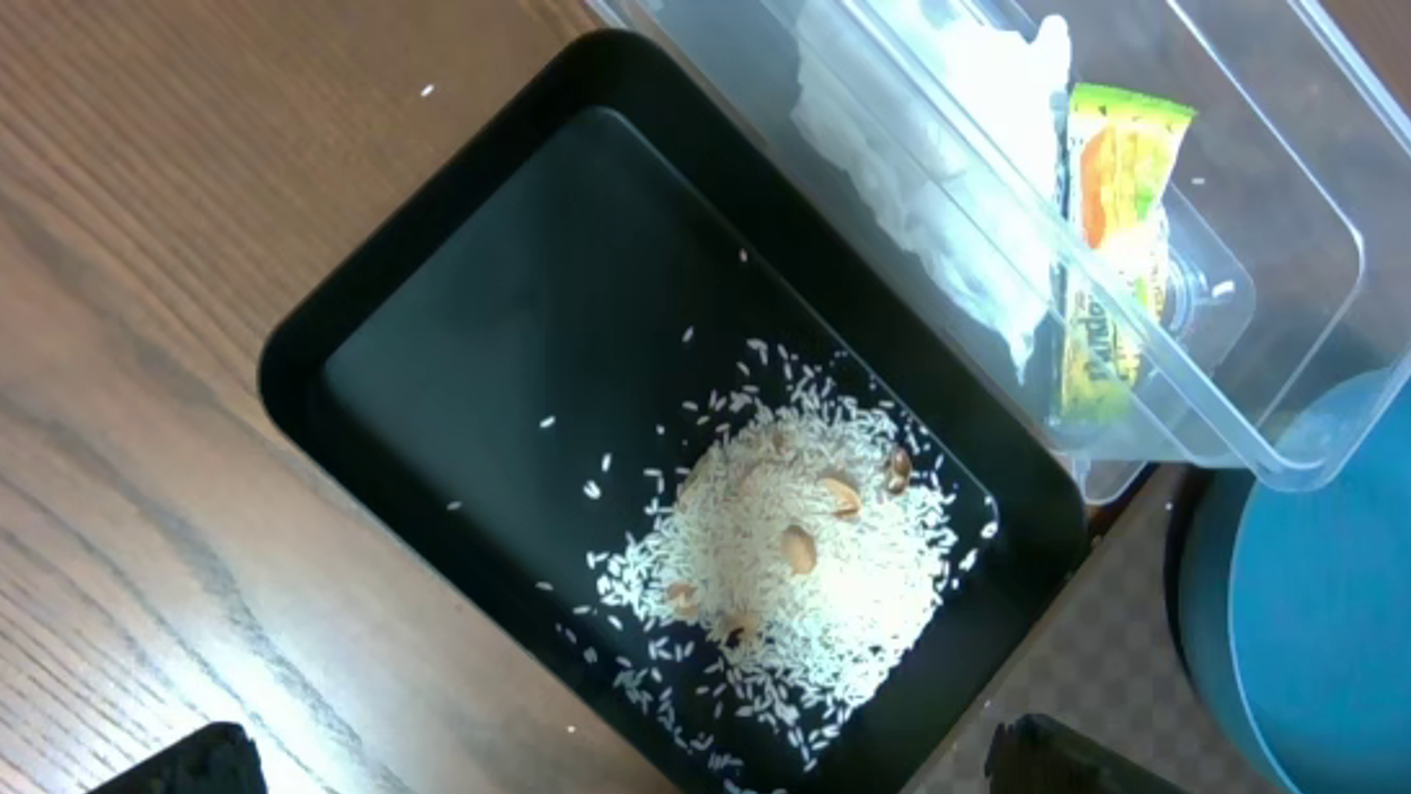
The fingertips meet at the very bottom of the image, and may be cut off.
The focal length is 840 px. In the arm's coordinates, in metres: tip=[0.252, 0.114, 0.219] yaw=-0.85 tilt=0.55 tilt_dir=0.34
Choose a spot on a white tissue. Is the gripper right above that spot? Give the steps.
White tissue: at (944, 205)
Where the gripper would land: (483, 584)
Error right in the picture ≈ 0.163 m
Error up in the picture ≈ 0.143 m
Picture right, in the arm's axes = (cos(yaw), sin(yaw)) = (cos(-0.85), sin(-0.85)) = (0.660, -0.751)
Picture up, in the arm's axes = (-sin(yaw), cos(yaw)) = (0.751, 0.660)
Move = error right × picture right + error up × picture up = 0.163 × (0.660, -0.751) + 0.143 × (0.751, 0.660) = (0.215, -0.028) m
Target = tip + move = (0.252, 0.114) + (0.215, -0.028) = (0.467, 0.086) m
Length of the move = √(0.215² + (-0.028)²) = 0.217 m
Lined up (within 0.02 m)? 0.217 ≥ 0.02, so no
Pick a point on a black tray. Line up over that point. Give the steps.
Black tray: at (611, 231)
Where the gripper would land: (483, 584)
Error right in the picture ≈ 0.047 m
Error up in the picture ≈ 0.138 m
Picture right, in the arm's axes = (cos(yaw), sin(yaw)) = (cos(-0.85), sin(-0.85)) = (0.660, -0.751)
Picture up, in the arm's axes = (-sin(yaw), cos(yaw)) = (0.751, 0.660)
Move = error right × picture right + error up × picture up = 0.047 × (0.660, -0.751) + 0.138 × (0.751, 0.660) = (0.135, 0.056) m
Target = tip + move = (0.252, 0.114) + (0.135, 0.056) = (0.387, 0.170) m
Length of the move = √(0.135² + 0.056²) = 0.146 m
Already lined up (within 0.02 m)? 0.146 ≥ 0.02, so no
